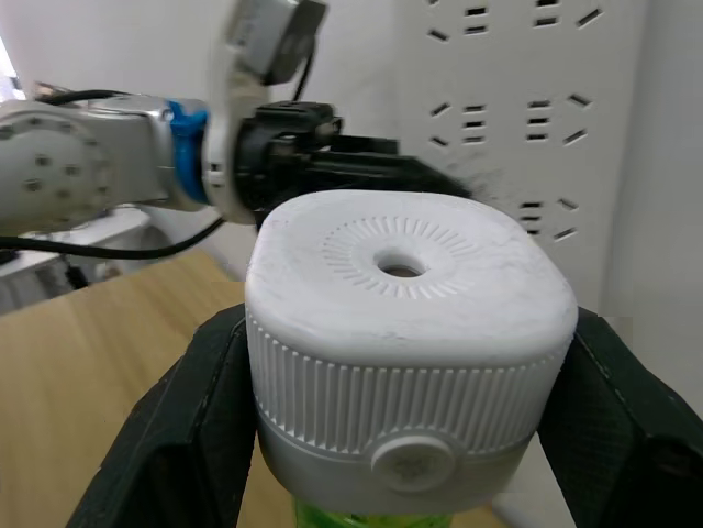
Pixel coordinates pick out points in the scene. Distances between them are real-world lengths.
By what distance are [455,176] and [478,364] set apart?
0.13m

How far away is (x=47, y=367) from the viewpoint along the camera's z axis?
0.45m

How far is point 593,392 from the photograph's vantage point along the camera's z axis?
0.07 meters

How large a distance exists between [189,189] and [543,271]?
19.6cm

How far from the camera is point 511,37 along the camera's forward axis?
5.97 inches

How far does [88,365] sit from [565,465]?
0.50 metres

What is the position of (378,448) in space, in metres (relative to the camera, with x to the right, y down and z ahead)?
(0.004, 0.028, 0.067)

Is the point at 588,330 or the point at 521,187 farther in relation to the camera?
the point at 521,187

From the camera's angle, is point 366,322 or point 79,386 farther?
point 79,386

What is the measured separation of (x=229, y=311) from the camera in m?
0.09

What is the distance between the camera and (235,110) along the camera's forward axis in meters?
0.18

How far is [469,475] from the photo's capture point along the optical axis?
0.07 metres

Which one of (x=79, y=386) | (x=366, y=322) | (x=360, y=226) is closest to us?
(x=366, y=322)

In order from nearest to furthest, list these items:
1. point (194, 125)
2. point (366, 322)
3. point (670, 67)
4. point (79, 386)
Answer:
point (366, 322) → point (670, 67) → point (194, 125) → point (79, 386)

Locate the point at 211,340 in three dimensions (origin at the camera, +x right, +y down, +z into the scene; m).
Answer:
(-0.025, 0.013, 0.075)

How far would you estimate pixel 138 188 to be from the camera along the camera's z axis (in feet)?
0.74

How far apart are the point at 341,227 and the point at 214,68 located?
0.415 ft

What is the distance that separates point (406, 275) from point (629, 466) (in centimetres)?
4.6

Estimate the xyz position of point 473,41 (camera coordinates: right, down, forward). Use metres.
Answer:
(0.045, -0.081, 0.154)

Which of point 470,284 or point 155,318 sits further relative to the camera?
point 155,318

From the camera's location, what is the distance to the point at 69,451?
368mm

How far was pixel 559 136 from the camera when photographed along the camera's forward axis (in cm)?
16.5

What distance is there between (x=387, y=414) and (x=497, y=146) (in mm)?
136
